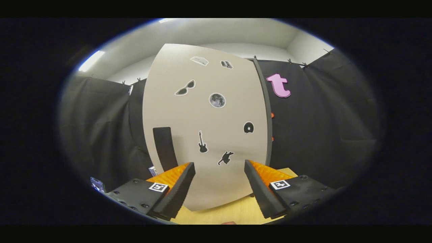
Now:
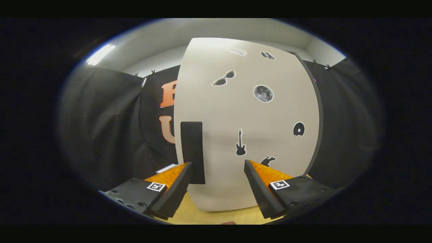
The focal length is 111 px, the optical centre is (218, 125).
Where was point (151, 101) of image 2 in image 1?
[138, 107]
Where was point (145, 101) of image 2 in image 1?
[134, 107]
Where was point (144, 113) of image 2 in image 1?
[134, 119]
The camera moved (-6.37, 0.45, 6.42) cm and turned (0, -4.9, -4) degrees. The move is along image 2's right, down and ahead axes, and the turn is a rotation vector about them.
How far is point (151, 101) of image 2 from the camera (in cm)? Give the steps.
Same point in image 1: (138, 107)
Lens distortion: too large to triangulate
Estimated depth: about 106.9 cm
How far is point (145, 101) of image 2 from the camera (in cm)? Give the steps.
Same point in image 1: (134, 107)
Lens distortion: too large to triangulate
Estimated depth: about 109.5 cm
